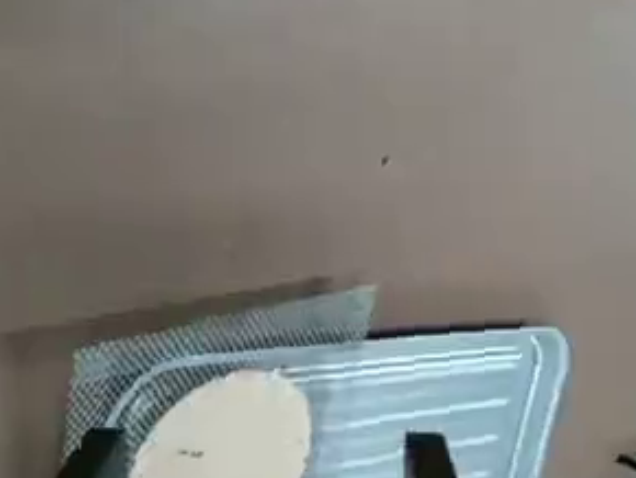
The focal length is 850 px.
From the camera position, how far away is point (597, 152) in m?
0.434

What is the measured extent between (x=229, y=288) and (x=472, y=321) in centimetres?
14.4

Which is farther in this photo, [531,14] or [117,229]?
[531,14]

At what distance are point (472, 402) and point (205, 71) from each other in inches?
8.91

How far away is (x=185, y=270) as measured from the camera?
0.304 metres

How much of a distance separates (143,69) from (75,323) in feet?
0.286

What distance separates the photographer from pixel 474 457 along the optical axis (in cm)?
43.9

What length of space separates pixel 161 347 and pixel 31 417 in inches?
1.92

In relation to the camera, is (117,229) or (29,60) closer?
(29,60)

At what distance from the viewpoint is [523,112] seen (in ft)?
1.278

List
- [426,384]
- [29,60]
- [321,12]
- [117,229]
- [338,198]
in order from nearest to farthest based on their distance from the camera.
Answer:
[29,60] → [117,229] → [321,12] → [338,198] → [426,384]

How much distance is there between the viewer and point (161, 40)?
0.272m

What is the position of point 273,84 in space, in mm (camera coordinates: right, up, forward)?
(-16, 56, 303)

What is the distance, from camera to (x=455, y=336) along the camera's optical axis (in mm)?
387

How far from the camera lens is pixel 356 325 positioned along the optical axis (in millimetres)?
365

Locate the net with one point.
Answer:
(115, 376)

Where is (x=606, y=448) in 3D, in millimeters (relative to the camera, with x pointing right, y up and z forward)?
(176, -128, 527)

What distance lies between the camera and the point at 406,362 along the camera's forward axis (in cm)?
38.5
